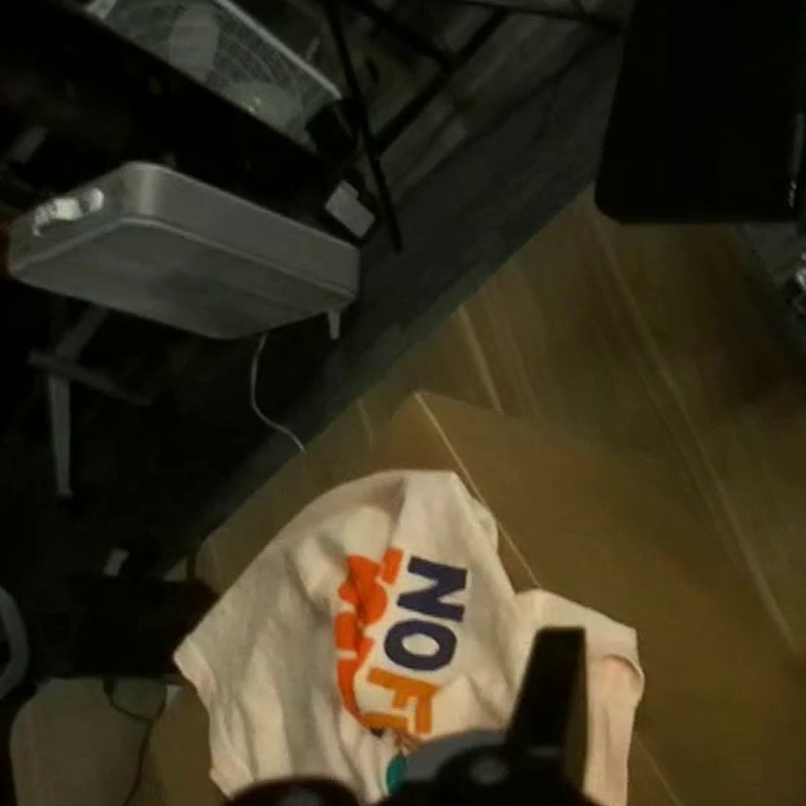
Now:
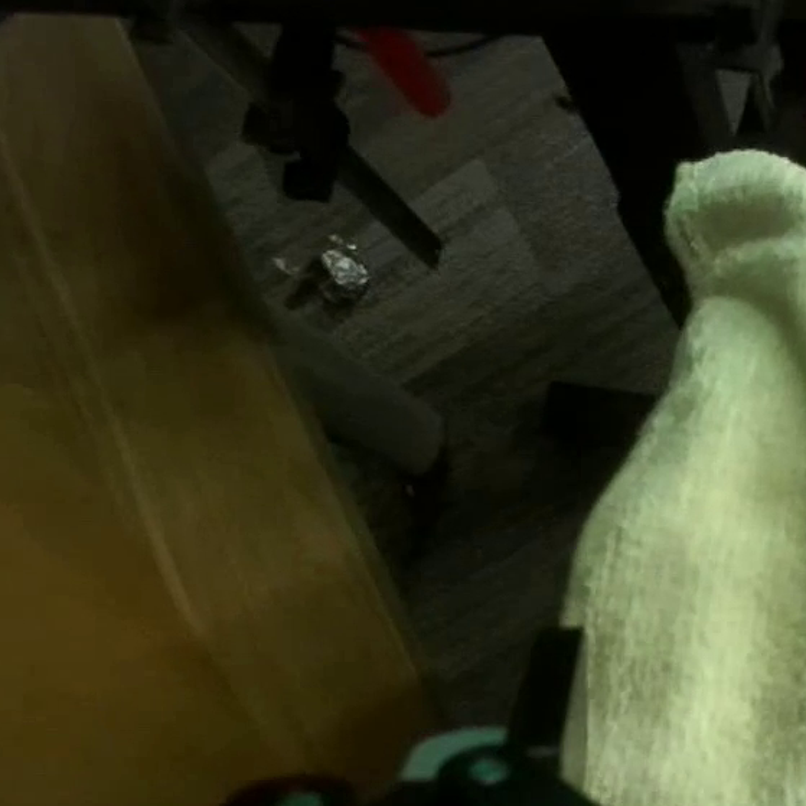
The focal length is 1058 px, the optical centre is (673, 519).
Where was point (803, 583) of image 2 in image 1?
out of view
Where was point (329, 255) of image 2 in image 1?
[802, 273]
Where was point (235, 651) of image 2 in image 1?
out of view
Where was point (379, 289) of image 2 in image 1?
out of view
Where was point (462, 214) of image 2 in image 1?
out of view
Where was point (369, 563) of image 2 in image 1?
out of view
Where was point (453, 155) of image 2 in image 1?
out of view
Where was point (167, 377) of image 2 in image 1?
[757, 446]
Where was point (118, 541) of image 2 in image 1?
[735, 580]
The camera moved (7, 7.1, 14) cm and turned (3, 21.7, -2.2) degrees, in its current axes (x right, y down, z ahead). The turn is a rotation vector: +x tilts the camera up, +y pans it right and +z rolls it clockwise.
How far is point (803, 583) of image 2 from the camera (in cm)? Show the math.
In image 1: out of view, so can't triangulate
Estimated depth ≈ 15.8 cm
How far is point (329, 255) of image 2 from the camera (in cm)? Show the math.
In image 1: (802, 273)
Lens distortion: small
Without the rotation = (802, 273) rotated by (-3, -21.7, 2.2) degrees = (404, 323)
Disparity in x = 404 - 329 = 75 px
Pixels from centre = 404 - 673 = -269 px
Depth = (focal length × move right - pixels from centre × move ahead) / disparity = (1058 × 7 - (-269) × 14) / 75 = (7406 - (-3766)) / 75 = 11172 / 75 = 149.0 cm
